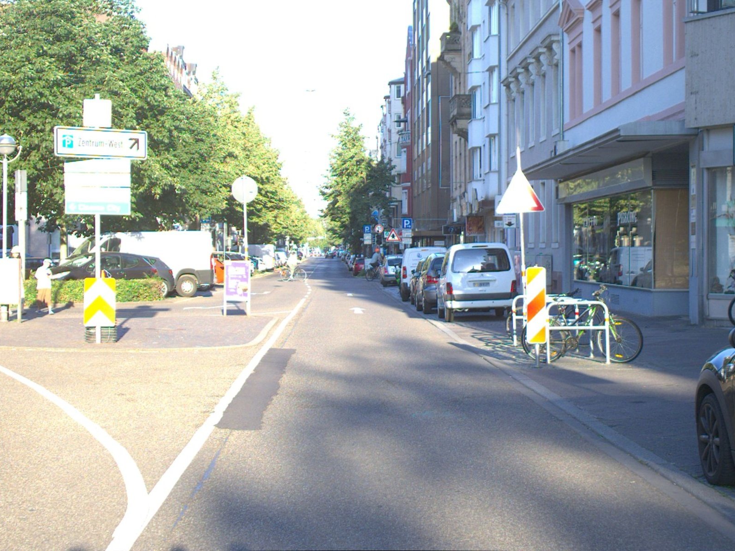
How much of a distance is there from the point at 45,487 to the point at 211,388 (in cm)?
739

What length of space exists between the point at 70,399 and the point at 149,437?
3.49 metres

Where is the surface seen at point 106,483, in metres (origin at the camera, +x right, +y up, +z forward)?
(-1.73, -1.37, 10.46)

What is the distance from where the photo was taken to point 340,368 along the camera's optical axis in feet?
69.5

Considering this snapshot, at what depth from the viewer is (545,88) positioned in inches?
2176

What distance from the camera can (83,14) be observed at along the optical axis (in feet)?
157

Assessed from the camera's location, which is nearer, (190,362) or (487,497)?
(487,497)

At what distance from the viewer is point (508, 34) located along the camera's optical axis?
6491cm

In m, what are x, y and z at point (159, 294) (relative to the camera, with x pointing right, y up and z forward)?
(-6.07, -0.54, 45.82)

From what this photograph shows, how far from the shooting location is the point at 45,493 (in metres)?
10.1

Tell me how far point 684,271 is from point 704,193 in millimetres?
1704

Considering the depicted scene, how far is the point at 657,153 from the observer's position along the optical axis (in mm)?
34001

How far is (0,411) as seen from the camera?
1521 cm

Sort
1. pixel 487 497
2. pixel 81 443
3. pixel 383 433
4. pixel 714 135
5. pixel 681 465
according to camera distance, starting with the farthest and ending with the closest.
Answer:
1. pixel 714 135
2. pixel 383 433
3. pixel 81 443
4. pixel 681 465
5. pixel 487 497

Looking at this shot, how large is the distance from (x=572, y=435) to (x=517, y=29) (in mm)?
50561

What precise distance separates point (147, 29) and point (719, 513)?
48.3m

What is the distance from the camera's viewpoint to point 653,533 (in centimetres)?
863

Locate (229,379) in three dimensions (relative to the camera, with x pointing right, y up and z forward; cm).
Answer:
(-167, -124, 1903)

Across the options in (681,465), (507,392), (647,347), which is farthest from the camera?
(647,347)

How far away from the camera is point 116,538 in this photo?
850 centimetres

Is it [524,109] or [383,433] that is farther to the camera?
[524,109]

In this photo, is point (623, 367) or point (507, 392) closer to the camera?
point (507, 392)

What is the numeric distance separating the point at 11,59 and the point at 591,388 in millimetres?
34246
